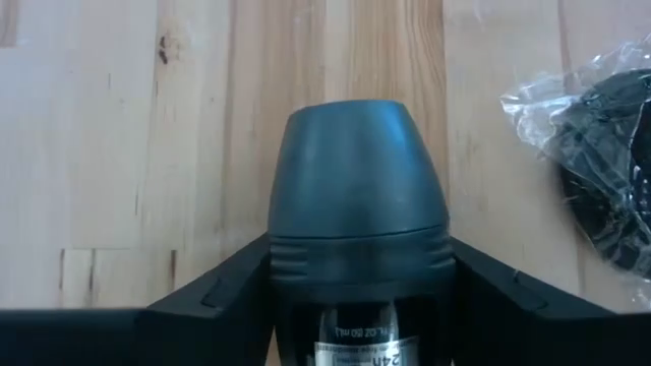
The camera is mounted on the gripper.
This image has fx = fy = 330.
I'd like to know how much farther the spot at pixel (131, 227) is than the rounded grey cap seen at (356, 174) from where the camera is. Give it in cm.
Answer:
2.7 cm
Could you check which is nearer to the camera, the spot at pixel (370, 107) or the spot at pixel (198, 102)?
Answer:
the spot at pixel (370, 107)
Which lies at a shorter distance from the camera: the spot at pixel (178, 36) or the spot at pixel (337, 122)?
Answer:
the spot at pixel (337, 122)
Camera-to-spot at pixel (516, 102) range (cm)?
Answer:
11.0 cm
